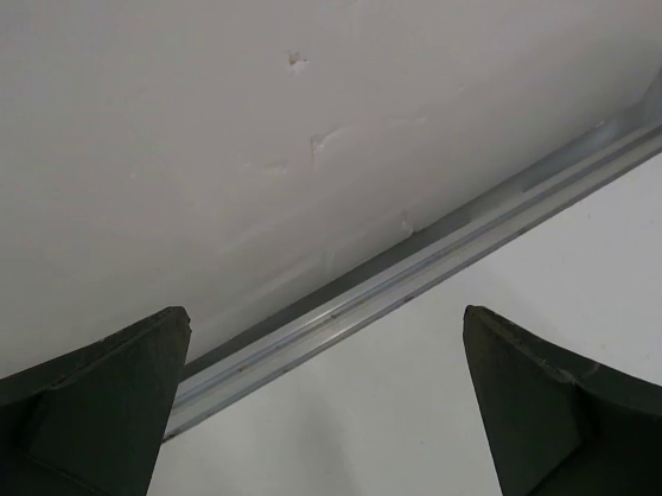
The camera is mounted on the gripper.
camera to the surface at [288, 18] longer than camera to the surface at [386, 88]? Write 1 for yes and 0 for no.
0
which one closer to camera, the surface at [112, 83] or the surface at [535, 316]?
The nearer one is the surface at [112, 83].
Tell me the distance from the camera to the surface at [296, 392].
30.6 cm or so.
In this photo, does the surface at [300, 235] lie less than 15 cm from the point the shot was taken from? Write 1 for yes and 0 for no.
0
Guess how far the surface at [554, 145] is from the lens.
Estimated at 50.0 cm.
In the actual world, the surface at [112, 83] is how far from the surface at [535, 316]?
I get 29.3 cm.
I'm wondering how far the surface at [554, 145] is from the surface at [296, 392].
Estimated: 38.9 cm.
